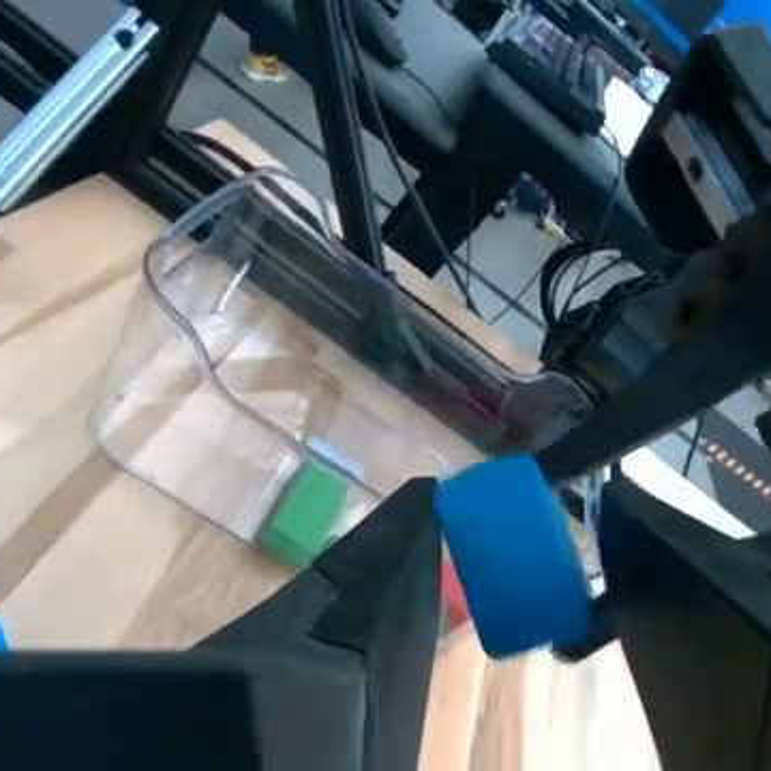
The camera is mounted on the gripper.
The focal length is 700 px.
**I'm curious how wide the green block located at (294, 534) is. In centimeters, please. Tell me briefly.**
3.2 centimeters, roughly.

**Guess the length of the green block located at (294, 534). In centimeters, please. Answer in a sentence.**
That's around 5.4 centimeters.

